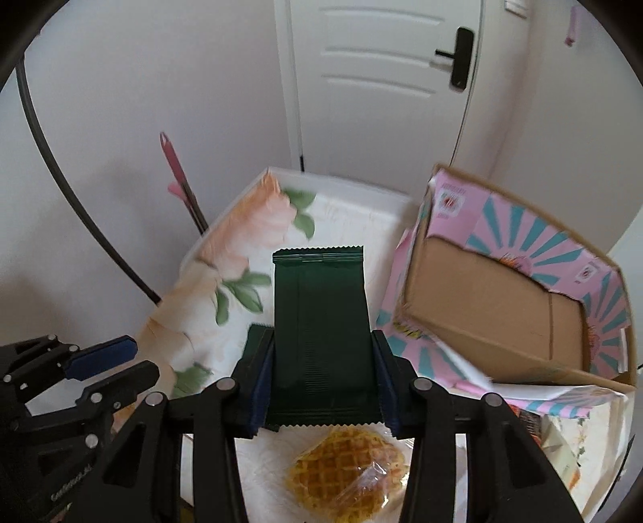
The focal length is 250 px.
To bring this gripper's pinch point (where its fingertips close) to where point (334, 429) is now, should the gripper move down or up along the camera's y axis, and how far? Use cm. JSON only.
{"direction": "down", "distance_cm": 9.3}

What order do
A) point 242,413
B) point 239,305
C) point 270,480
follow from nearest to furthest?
1. point 242,413
2. point 270,480
3. point 239,305

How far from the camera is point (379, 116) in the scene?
87.8 centimetres

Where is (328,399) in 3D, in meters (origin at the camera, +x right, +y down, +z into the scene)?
(0.003, 0.052, 0.094)

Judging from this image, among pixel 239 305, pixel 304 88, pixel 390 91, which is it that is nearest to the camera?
pixel 239 305

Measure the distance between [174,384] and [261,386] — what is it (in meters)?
0.188

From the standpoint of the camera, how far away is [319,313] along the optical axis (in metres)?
0.114

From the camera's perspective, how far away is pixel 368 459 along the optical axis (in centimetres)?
14.4

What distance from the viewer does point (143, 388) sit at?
107 mm

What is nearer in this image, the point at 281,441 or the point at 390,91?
the point at 281,441

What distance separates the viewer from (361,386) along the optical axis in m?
0.095

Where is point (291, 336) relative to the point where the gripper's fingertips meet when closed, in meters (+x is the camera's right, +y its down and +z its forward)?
(-0.015, -0.009, -0.021)

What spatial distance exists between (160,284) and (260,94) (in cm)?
82.7

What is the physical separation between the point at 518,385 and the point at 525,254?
0.176 m

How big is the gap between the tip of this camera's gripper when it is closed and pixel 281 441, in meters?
0.119

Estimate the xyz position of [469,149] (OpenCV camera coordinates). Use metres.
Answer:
(0.627, -0.532, 0.806)

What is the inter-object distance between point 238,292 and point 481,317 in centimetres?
26.6

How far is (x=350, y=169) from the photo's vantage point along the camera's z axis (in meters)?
1.175

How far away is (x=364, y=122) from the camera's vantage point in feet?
3.056

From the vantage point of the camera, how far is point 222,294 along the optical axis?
0.258 meters

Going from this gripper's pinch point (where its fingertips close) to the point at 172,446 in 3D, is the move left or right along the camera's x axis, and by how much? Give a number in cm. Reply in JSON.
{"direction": "left", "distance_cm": 4.8}

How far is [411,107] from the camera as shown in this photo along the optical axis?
30.84 inches

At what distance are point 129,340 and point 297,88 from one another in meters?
1.172

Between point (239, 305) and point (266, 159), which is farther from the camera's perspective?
point (266, 159)

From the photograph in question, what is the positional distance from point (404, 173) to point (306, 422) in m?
1.187

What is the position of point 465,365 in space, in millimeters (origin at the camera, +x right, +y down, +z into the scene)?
(86, 54, 123)
